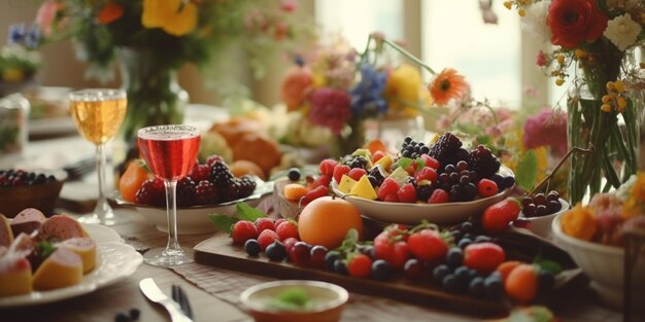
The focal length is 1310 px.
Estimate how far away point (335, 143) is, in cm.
243.6
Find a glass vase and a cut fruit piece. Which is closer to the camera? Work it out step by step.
Glass vase: pixel (603, 129), depth ≈ 172.0 cm
Cut fruit piece: pixel (59, 271), depth ≈ 148.5 cm
Compare the depths: 148.5 < 172.0
Answer: cut fruit piece
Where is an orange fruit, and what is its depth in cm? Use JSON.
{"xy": [328, 221], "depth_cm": 156.9}
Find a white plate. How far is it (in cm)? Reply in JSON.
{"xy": [422, 210], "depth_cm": 155.8}
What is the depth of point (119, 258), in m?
1.598
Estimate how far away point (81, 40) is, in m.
2.442
